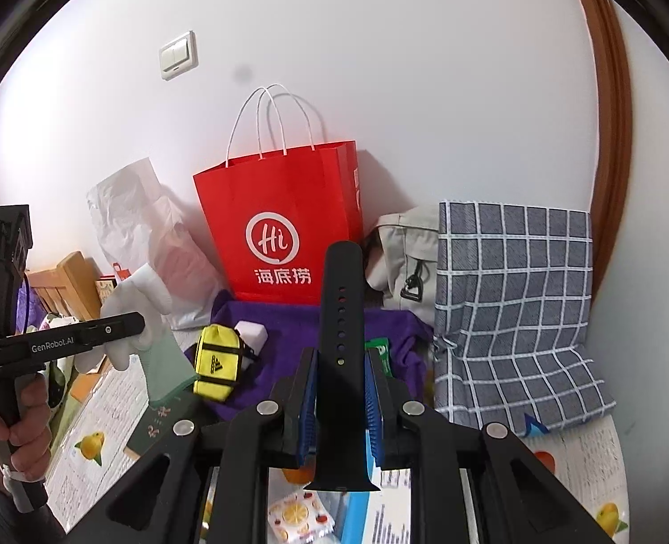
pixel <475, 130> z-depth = 36cm.
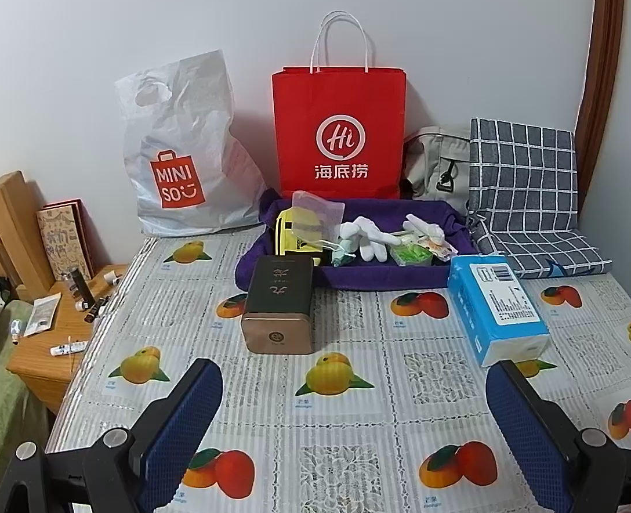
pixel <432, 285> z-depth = 51cm.
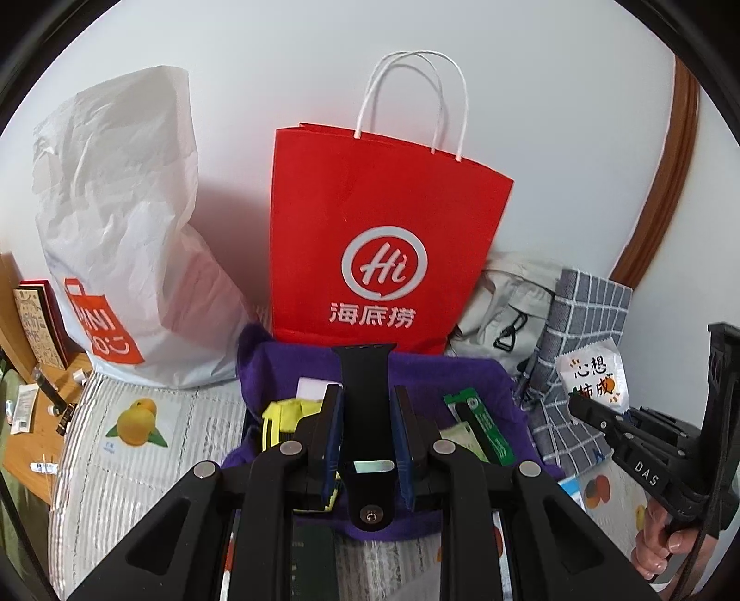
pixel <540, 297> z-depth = 33cm.
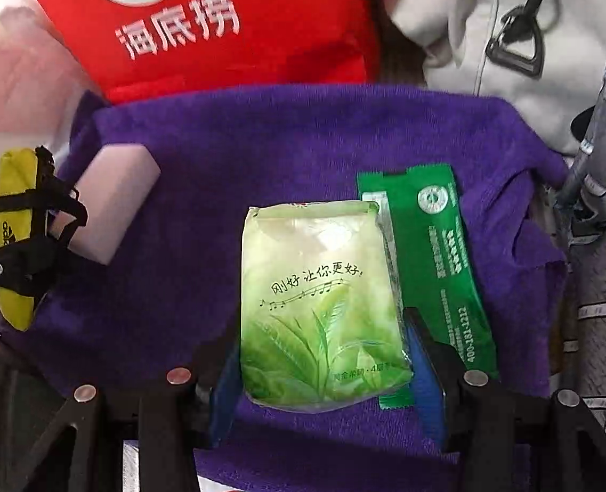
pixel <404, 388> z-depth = 13cm.
